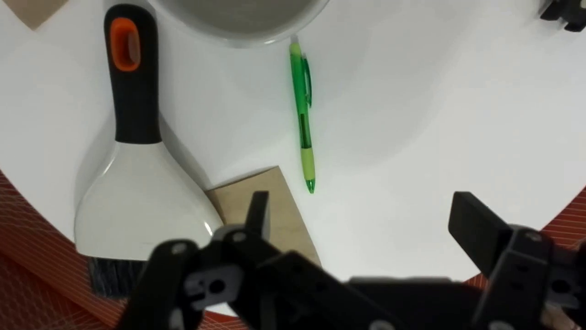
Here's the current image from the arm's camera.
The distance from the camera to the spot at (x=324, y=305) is 8 centimetres.
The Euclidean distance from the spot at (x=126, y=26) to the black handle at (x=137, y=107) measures 6 centimetres.
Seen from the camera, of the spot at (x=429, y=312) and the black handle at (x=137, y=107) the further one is the black handle at (x=137, y=107).
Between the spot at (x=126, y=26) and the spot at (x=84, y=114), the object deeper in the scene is the spot at (x=84, y=114).
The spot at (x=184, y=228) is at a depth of 32 centimetres.
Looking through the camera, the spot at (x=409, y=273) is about 40 centimetres away.
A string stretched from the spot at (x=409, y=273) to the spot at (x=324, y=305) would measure 36 centimetres.
